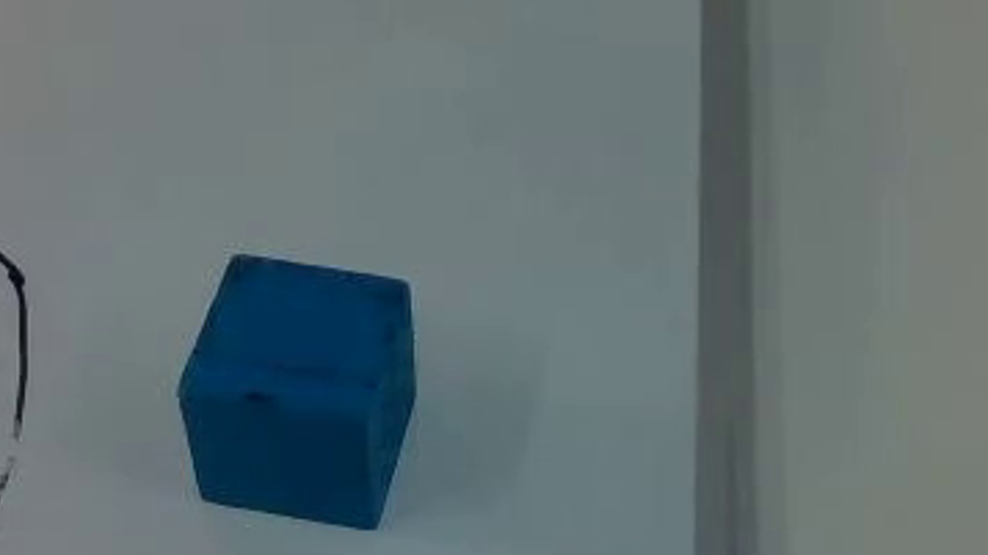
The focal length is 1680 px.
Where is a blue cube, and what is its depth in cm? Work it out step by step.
Position in the image: (299, 382)
Edge pixels: (276, 511), (319, 268)
Span in pixels = √((319 - 276)² + (511 - 268)²) = 247 px
Real span ≈ 6.7 cm
Distance = focal length × real span / span in pixels = 1680 × 6.7 / 247 = 45.6 cm
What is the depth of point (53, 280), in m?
0.521
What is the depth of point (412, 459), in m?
0.476
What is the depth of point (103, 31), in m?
0.599
